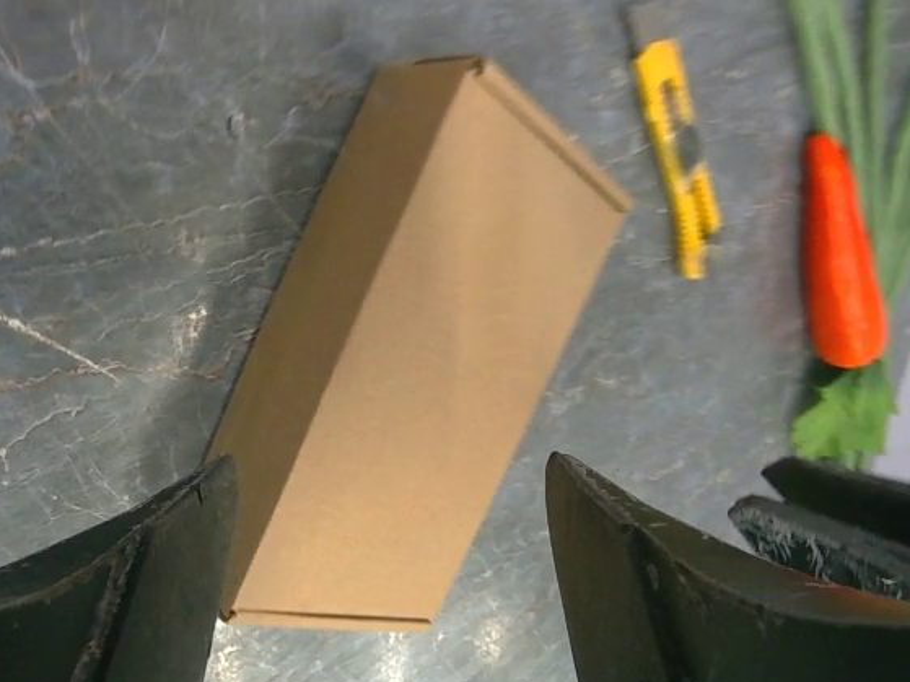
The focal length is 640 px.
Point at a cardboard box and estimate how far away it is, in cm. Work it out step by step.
Pixel: (438, 284)
Opposite edges: (280, 624), (523, 94)
Size in the image = sqrt((523 - 280)^2 + (624 - 94)^2) = 583 px
True size ≈ 18.0 cm
Distance = focal length * true size / size in the image = 640 * 18.0 / 583 = 19.8 cm
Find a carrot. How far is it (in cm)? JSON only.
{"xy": [842, 288], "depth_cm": 41.2}
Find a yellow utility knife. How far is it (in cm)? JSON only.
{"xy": [669, 114], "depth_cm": 29.2}
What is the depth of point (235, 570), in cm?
19.4
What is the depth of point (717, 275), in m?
0.373
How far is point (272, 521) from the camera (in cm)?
18.9
